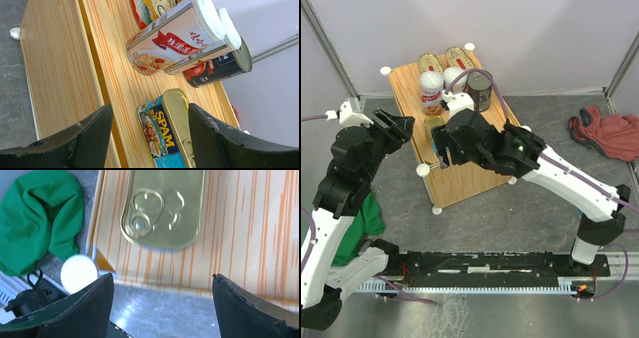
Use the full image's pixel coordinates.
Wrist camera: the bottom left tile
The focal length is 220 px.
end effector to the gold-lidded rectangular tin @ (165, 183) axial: 2.2in
